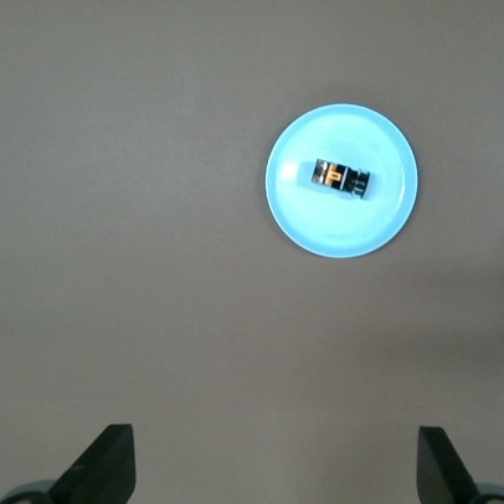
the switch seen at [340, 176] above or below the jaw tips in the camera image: above
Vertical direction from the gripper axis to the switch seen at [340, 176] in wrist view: up
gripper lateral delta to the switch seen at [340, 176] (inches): 2.0 to the right
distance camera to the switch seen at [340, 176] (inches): 22.4
